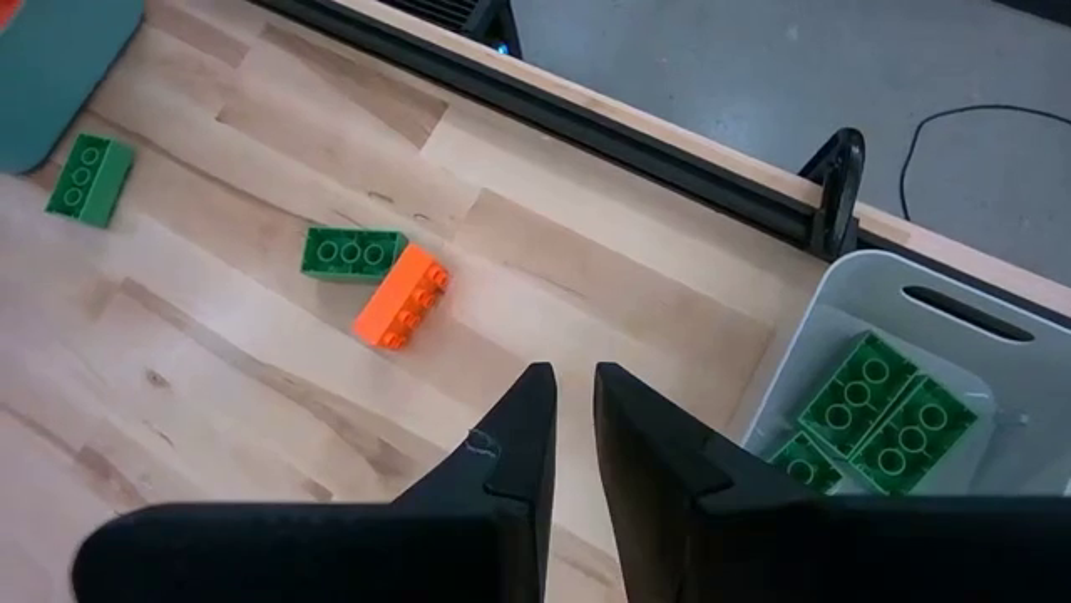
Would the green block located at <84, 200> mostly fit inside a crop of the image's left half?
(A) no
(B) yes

(B)

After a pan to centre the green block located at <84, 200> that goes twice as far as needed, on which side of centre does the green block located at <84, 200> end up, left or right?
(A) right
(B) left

(A)

